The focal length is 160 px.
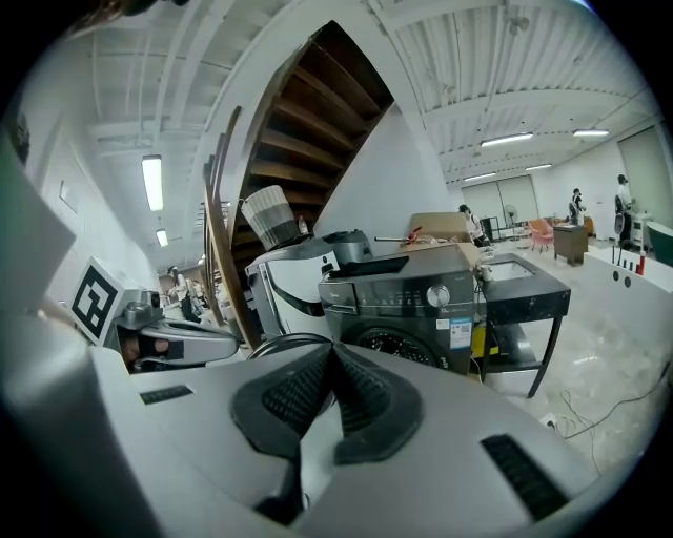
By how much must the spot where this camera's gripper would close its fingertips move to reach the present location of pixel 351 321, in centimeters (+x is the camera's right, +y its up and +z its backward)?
(6.7, -17.5, -53.1)

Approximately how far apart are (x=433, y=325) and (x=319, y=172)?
2003 millimetres

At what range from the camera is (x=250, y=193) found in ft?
4.483

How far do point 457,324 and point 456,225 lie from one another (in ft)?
4.634

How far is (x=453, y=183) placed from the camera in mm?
4877

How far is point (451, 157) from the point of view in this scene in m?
3.017

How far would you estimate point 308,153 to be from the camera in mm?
1374

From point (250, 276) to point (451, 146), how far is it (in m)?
4.462

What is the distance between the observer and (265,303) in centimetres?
114.1

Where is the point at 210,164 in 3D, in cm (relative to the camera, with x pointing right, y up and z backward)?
(-148.8, 120.2, -138.0)

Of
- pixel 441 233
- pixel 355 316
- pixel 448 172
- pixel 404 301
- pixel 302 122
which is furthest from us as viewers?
pixel 448 172

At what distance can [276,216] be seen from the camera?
3.646 ft

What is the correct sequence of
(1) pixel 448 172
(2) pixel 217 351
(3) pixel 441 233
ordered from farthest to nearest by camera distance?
(1) pixel 448 172 → (3) pixel 441 233 → (2) pixel 217 351

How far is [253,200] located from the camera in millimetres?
1040

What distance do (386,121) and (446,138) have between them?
1896 mm

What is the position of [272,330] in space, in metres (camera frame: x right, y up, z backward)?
(-0.518, -0.517, -1.175)

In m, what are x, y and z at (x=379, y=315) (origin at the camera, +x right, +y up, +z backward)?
(0.151, -0.180, -0.551)

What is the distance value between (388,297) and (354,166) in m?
1.913

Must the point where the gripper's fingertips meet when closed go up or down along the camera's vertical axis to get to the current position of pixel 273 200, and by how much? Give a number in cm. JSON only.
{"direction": "up", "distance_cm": 54.5}

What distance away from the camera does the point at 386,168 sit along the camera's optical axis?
1.673 meters

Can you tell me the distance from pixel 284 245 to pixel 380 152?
5.279 feet

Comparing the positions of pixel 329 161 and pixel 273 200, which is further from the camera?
pixel 329 161

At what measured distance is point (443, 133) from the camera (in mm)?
2114

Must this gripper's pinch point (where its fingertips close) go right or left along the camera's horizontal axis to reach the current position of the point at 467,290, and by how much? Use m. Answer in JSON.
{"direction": "right", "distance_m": 0.376}

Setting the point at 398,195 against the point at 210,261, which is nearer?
the point at 398,195

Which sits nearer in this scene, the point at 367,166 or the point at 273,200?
the point at 273,200

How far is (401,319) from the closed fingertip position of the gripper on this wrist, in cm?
47.3
